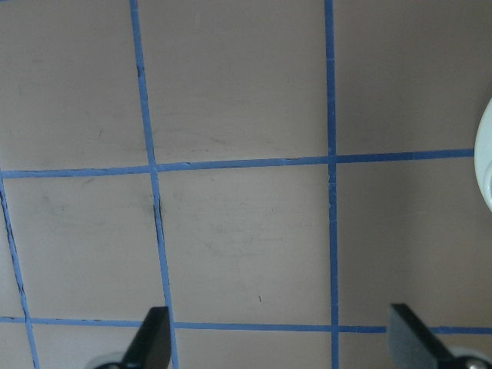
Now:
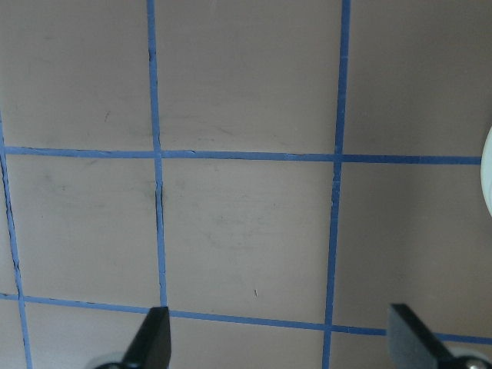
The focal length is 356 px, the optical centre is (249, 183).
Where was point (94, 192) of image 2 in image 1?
[92, 210]
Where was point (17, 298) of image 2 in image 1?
[24, 321]
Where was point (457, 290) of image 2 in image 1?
[460, 283]
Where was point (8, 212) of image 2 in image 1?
[9, 236]
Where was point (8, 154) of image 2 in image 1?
[5, 179]
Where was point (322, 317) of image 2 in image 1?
[328, 318]
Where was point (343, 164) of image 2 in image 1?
[337, 165]
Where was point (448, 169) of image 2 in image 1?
[442, 163]
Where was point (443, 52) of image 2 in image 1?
[429, 48]
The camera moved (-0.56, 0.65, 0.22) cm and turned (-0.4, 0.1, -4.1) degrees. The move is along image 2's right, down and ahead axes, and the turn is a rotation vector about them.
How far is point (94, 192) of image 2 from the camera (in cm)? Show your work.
Match in image 1: (92, 210)
Lens distortion: small
Without the rotation = (92, 210) rotated by (0.4, -0.1, 4.1) degrees = (90, 196)
Disparity in x = 90 - 94 = -4 px, too small to triangulate
Estimated depth ≈ 50.9 cm
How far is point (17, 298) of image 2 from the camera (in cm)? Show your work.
Match in image 1: (24, 321)
Lens distortion: small
Without the rotation = (24, 321) rotated by (0.4, -0.1, 4.1) degrees = (15, 302)
Disparity in y = 302 - 298 = 4 px, too small to triangulate
Estimated depth ≈ 56.7 cm
